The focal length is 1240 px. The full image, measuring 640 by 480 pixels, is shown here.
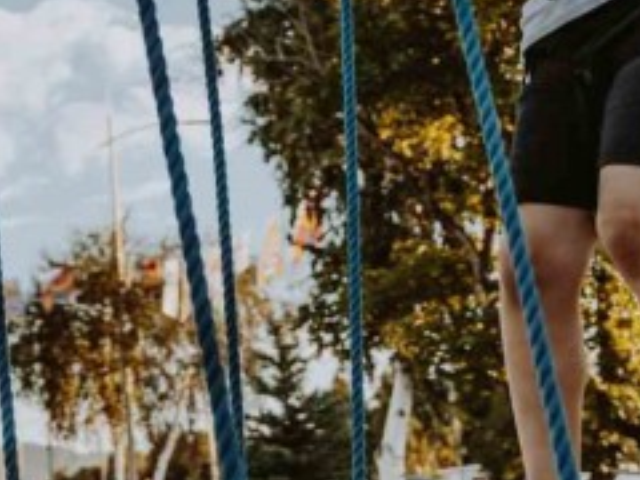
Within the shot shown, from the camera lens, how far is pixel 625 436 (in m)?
15.7

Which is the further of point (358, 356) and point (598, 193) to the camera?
point (358, 356)

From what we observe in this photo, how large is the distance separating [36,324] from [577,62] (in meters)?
24.1

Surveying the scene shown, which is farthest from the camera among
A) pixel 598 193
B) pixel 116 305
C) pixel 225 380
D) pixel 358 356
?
pixel 116 305

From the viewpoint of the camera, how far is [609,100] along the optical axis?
88.0 inches

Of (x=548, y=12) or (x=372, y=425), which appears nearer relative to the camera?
(x=548, y=12)

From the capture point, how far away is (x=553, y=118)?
2.42 metres

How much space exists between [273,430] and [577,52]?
22.7 meters

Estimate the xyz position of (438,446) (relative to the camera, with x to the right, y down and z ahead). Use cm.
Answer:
(403, 726, 4601)

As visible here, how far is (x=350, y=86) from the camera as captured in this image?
3.19 m

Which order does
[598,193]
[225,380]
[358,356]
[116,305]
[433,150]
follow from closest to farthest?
1. [225,380]
2. [598,193]
3. [358,356]
4. [433,150]
5. [116,305]

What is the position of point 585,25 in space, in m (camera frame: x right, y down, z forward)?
(0.48, -0.40, 2.38)

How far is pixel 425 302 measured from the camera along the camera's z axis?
48.8 feet

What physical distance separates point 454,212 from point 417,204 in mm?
492

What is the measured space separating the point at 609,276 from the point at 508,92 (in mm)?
2339

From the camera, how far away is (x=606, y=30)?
2.33 metres

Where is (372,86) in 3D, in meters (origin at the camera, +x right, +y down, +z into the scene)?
(0.59, -1.81, 14.79)

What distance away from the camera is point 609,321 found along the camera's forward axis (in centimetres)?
1448

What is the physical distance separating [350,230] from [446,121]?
11826 mm

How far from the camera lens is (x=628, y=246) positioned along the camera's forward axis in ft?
7.02

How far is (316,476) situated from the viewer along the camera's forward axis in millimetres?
24446

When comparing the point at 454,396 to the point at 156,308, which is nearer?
the point at 454,396

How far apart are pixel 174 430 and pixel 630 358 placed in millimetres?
13233
